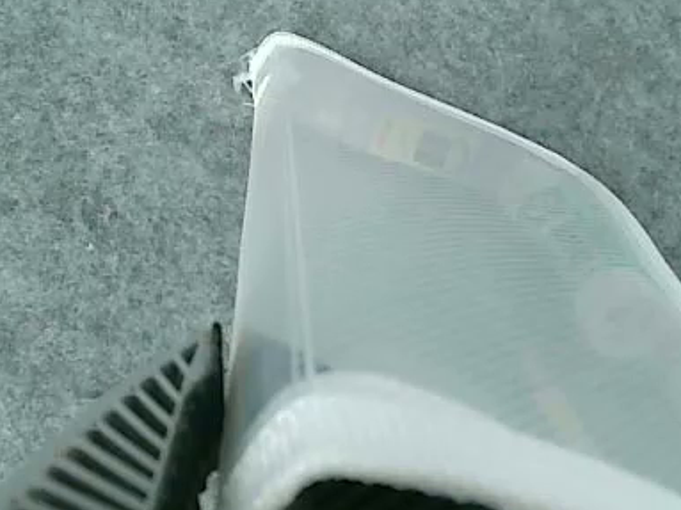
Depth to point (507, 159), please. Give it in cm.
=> 29.9 centimeters
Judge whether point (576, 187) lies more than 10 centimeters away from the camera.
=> Yes
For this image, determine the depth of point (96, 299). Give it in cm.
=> 27.0 centimeters
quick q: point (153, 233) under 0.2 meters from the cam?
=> No
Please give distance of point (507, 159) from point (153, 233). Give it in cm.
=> 13.1 centimeters
